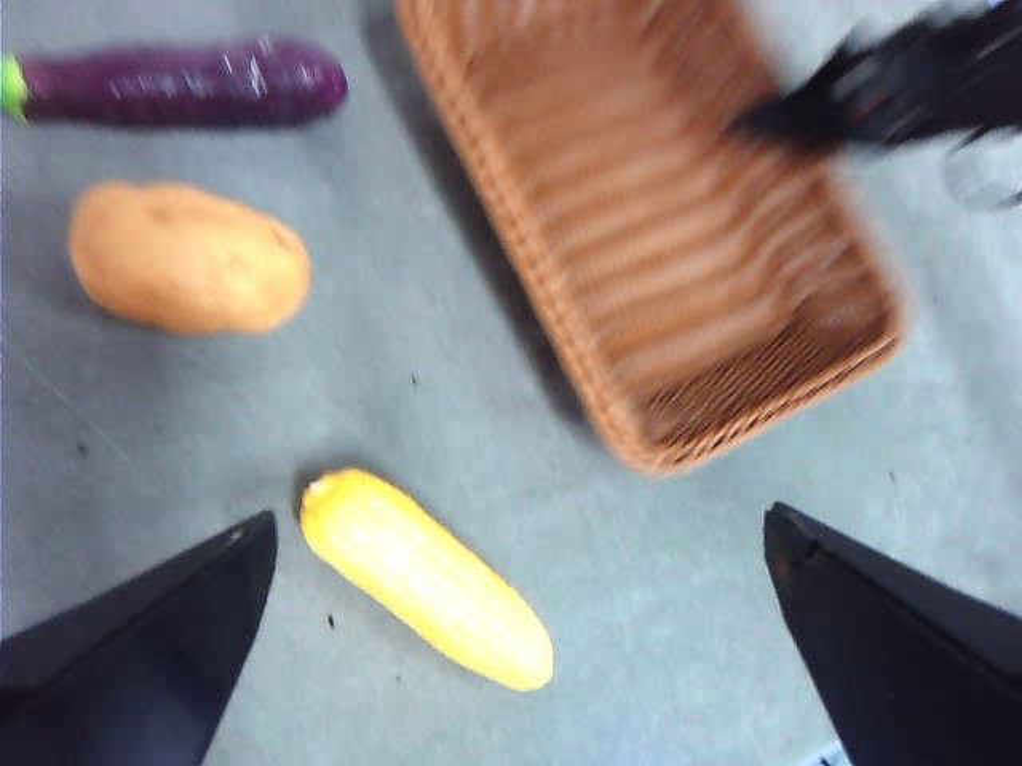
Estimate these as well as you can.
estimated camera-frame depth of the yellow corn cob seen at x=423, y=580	30.3 centimeters
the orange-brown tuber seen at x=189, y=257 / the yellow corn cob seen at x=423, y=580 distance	16.1 centimeters
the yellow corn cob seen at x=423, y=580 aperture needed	4.1 centimeters
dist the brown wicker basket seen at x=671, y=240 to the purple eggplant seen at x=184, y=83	29.0 centimeters
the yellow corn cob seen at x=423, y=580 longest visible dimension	14.1 centimeters
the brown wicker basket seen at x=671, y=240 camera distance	47.2 centimeters
